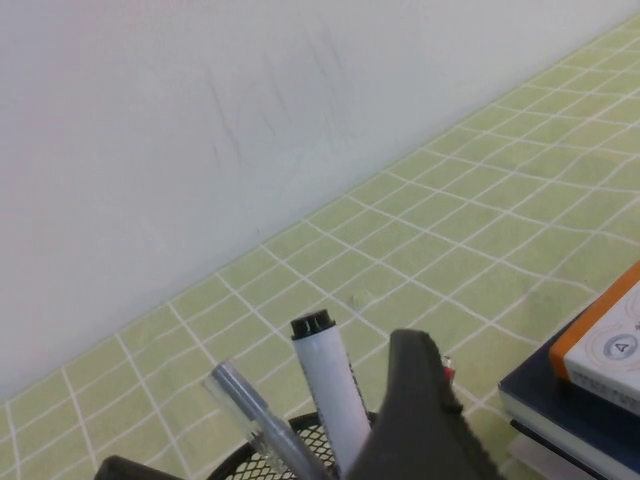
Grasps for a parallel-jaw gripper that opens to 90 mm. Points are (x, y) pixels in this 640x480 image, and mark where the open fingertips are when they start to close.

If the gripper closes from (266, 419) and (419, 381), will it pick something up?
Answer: Yes

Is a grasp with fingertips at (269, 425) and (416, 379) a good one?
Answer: Yes

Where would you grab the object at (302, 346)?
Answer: [[290, 424], [396, 381]]

